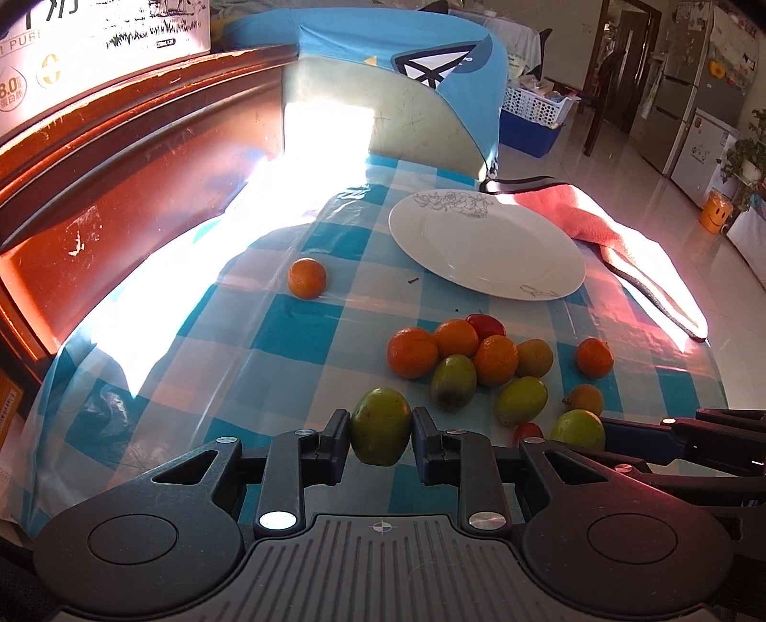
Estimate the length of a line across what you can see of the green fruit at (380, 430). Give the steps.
True span: about 3.2 cm
Endpoints: (380, 465), (382, 387)
Span in the image = sqrt((382 - 380)^2 + (465 - 387)^2) = 78 px
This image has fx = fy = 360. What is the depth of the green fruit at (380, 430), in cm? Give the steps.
Distance from the camera = focal length * true span / span in the image = 360 * 3.2 / 78 = 14.8 cm
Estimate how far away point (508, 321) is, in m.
0.28
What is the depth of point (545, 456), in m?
0.09
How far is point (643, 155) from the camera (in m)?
2.42
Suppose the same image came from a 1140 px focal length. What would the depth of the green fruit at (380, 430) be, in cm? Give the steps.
Distance from the camera = focal length * true span / span in the image = 1140 * 3.2 / 78 = 46.8 cm
